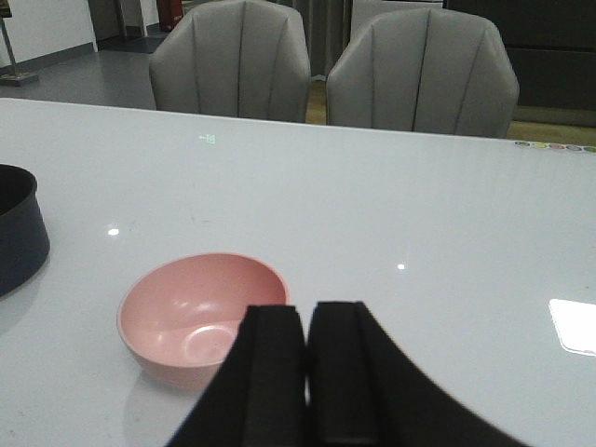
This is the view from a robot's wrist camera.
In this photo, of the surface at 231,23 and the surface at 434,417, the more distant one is the surface at 231,23.
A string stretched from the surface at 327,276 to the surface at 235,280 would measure 4.4 inches.
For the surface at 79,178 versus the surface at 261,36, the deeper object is the surface at 261,36.
